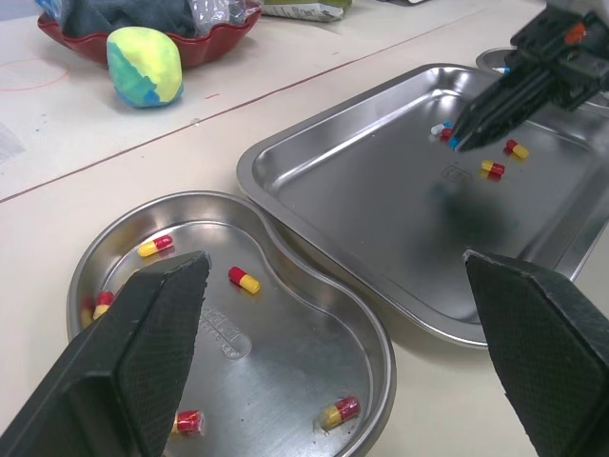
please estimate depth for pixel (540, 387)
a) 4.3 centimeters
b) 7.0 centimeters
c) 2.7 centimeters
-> b)
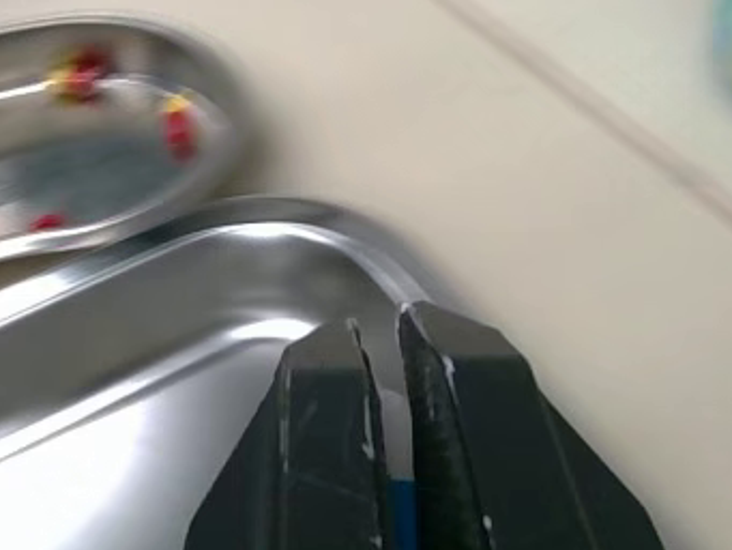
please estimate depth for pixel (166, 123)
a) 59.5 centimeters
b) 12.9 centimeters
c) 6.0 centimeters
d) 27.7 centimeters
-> d)
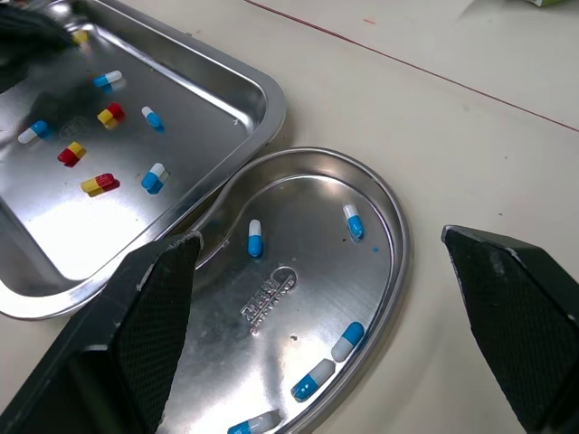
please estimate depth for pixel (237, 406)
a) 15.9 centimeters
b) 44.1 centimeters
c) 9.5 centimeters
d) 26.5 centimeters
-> a)
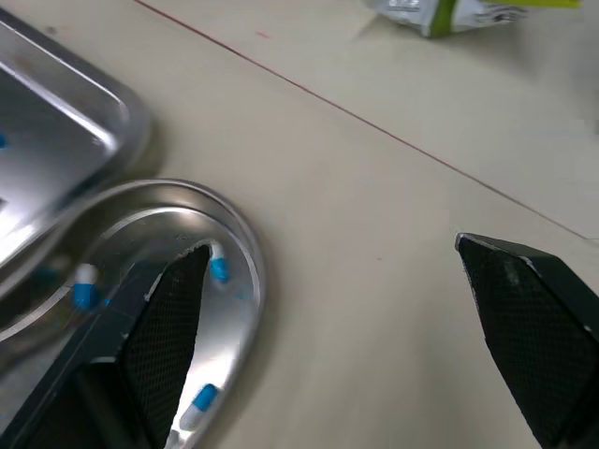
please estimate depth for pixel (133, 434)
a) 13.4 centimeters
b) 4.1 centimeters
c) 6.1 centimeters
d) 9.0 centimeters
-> c)
